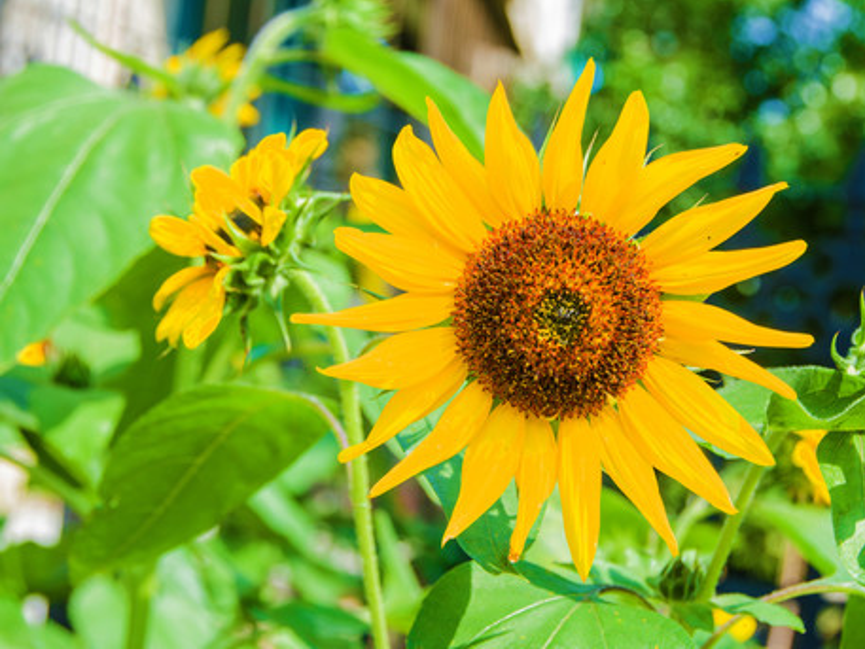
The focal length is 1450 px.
Prompt: Depth to the sunflower bud @ 235,235, please.
Response: About 0.425 meters from the camera.

Prompt: Depth to the sunflower flower head @ 557,316, please.
Response: About 0.424 meters from the camera.

Prompt: Depth to the brown disc floret @ 557,315, please.
Response: About 0.424 meters from the camera.

Prompt: Depth to the sunlit leaf @ 192,468, please.
Response: About 0.502 meters from the camera.

Prompt: Depth to the spot at 597,424, please.
Response: About 0.411 meters from the camera.

Prompt: Depth to the spot at 722,424, please.
Response: About 0.391 meters from the camera.

